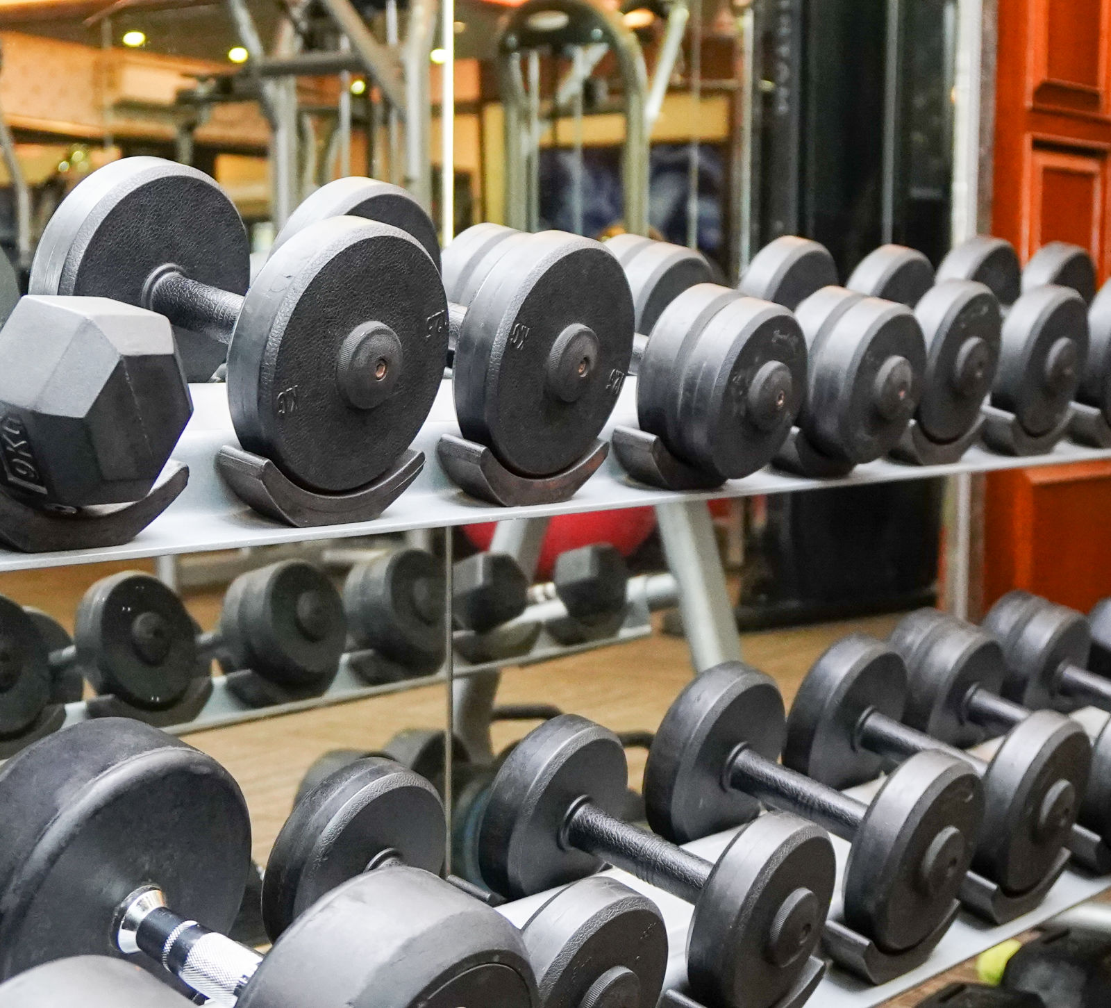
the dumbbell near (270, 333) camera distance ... 1.14 meters
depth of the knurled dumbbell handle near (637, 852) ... 1.41 meters
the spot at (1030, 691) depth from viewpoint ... 1.82 meters
